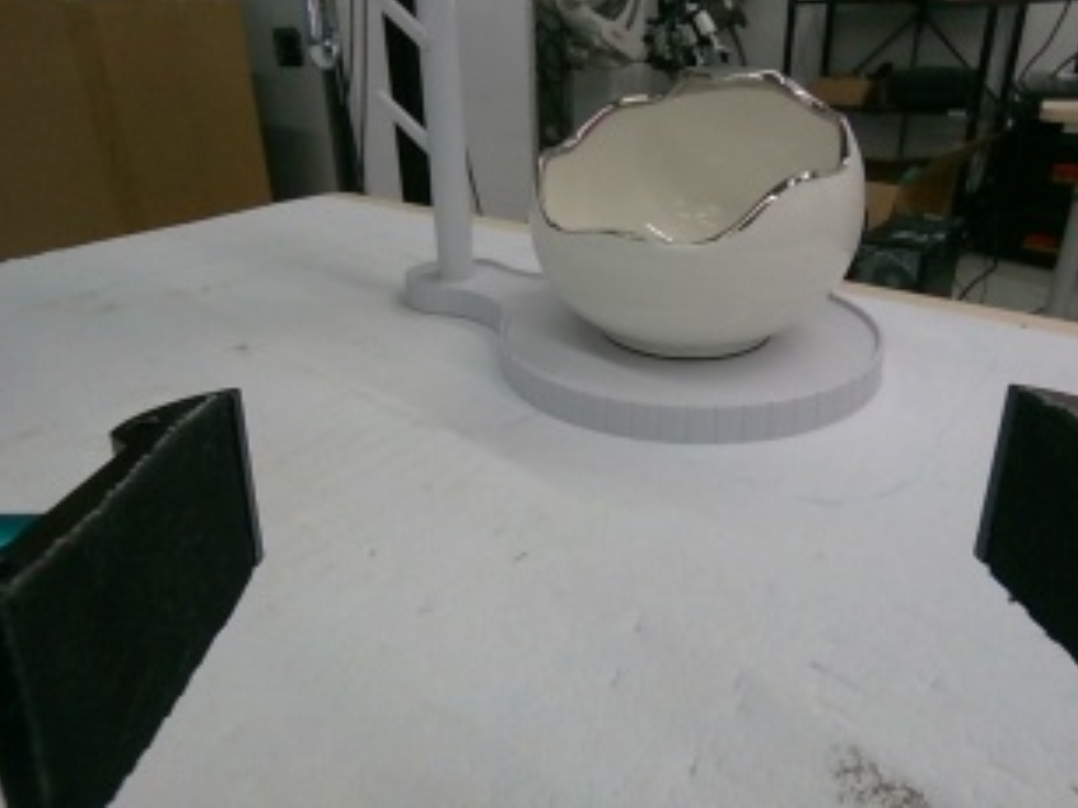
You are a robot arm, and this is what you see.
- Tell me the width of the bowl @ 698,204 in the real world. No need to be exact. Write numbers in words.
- Twelve centimetres.
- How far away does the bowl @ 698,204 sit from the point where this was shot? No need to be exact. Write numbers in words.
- Thirty-five centimetres.
